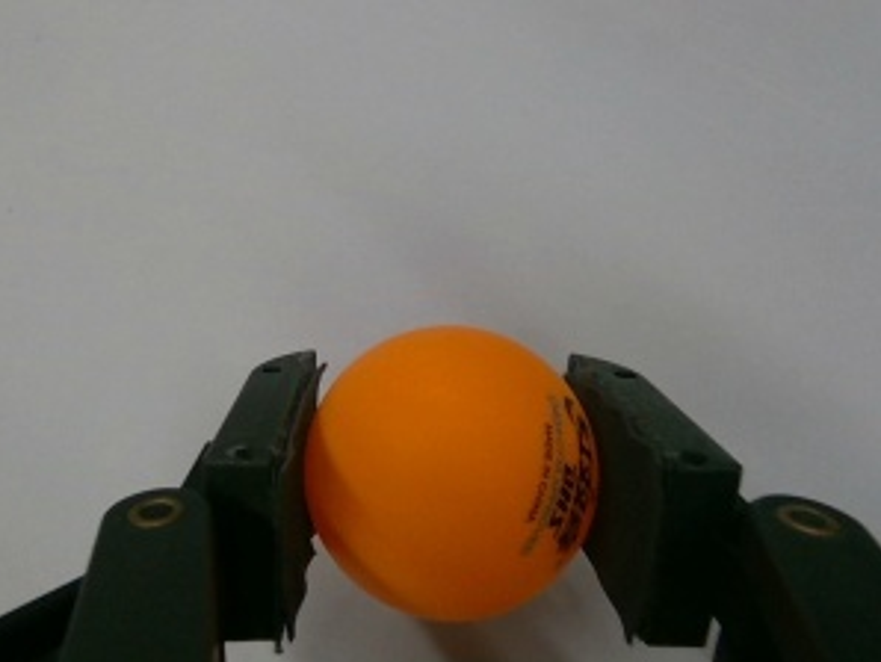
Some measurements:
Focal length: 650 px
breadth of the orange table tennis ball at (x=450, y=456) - 33 millimeters
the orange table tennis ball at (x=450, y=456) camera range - 68 millimeters
